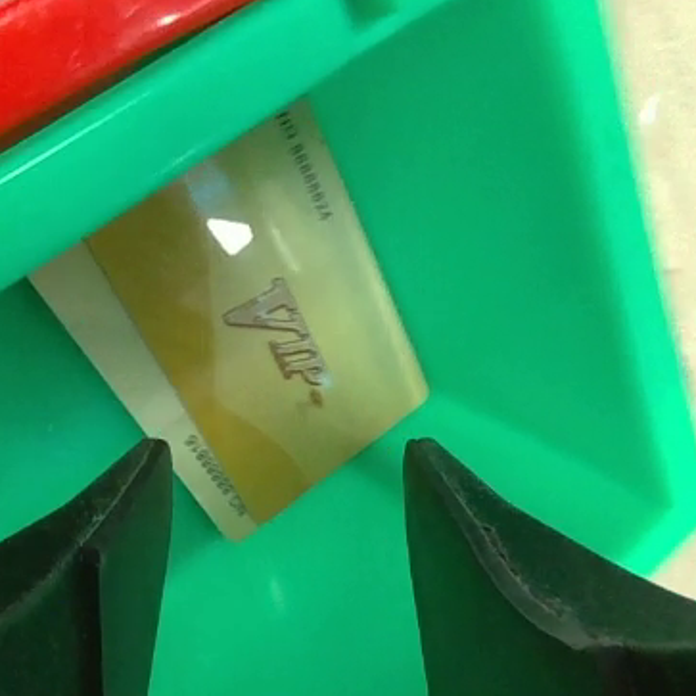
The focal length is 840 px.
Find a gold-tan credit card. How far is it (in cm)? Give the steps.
Pixel: (221, 301)
Edge pixels: (128, 411), (371, 250)
Apparent span = sqrt((371 - 128)**2 + (411 - 250)**2) = 291 px
Real span ~ 6.4 cm
Distance = focal length * real span / apparent span = 840 * 6.4 / 291 = 18.5 cm
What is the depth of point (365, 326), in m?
0.193
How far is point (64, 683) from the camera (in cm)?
7.8
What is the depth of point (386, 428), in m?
0.204
